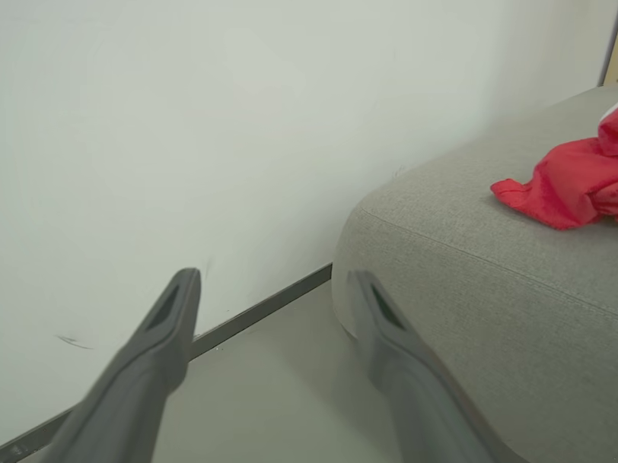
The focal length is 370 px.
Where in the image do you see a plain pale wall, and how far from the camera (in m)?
(23, 116), 0.467 m

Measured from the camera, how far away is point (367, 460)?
0.593 m

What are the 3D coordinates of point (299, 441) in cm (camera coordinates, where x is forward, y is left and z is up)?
(62.5, 1.6, -35.0)

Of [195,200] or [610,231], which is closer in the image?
[610,231]

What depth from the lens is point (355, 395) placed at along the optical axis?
0.692 meters

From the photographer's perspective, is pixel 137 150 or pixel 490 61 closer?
pixel 137 150

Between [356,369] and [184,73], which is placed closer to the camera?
[184,73]

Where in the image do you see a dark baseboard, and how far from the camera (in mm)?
[253, 314], 865 mm

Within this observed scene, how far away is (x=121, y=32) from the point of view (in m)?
0.506

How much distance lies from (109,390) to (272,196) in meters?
0.731

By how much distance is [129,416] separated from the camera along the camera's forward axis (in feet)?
0.209

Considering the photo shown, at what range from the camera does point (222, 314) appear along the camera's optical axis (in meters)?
0.816

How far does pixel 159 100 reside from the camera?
57.4cm

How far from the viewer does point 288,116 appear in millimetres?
743

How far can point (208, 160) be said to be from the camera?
66.5cm

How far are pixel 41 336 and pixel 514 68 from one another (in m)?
1.455

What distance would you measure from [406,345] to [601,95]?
1.136m

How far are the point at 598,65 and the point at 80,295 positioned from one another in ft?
7.022

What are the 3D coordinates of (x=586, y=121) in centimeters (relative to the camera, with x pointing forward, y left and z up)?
(73.8, -52.9, 21.1)
